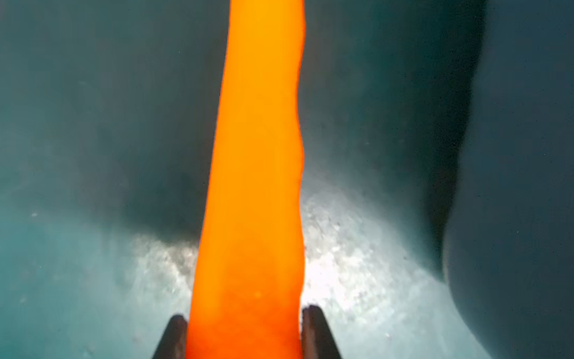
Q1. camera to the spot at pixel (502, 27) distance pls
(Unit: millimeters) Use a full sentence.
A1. In this image, the depth of the spot at pixel (502, 27) is roughly 104 mm.

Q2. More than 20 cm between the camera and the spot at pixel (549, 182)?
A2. No

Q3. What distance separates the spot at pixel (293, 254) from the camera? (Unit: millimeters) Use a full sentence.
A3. The spot at pixel (293, 254) sits 86 mm from the camera.

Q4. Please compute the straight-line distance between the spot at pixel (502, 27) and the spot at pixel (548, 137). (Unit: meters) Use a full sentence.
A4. The distance from the spot at pixel (502, 27) to the spot at pixel (548, 137) is 0.036 m.

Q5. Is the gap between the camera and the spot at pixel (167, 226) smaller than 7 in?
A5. Yes

